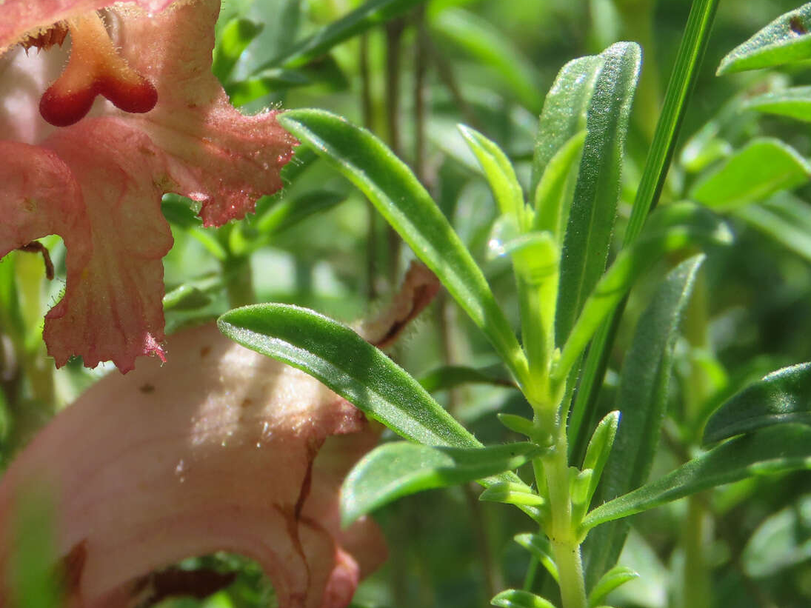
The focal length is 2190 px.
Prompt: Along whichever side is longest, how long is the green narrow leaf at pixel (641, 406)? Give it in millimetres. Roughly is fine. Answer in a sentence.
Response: I'd guess 16 mm.

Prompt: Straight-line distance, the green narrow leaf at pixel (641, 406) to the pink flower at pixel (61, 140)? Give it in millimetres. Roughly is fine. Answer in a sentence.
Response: It comes to 31 mm.

